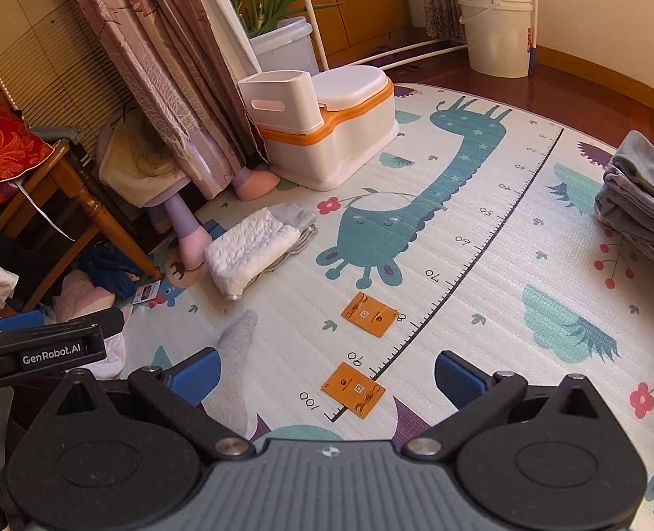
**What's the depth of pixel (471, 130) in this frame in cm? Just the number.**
82.5

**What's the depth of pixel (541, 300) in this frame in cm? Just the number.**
47.4

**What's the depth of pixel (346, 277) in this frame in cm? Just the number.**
61.6

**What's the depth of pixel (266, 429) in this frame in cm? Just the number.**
46.9

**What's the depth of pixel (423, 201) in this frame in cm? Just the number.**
69.0

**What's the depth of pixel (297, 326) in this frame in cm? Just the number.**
57.8

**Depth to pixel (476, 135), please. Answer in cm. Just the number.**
80.3

